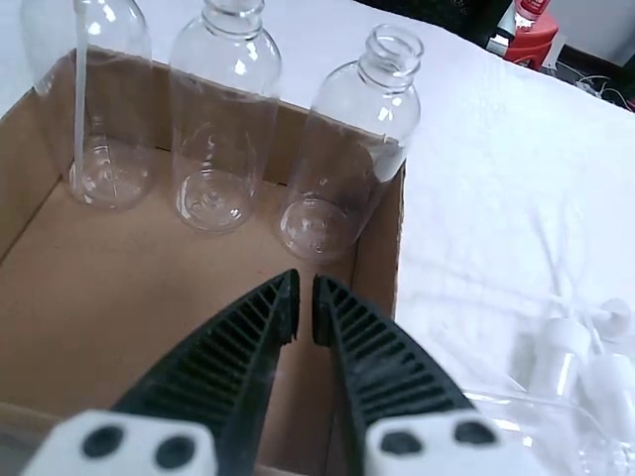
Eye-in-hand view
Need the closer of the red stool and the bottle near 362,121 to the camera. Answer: bottle
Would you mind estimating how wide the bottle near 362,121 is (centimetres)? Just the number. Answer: 4.3
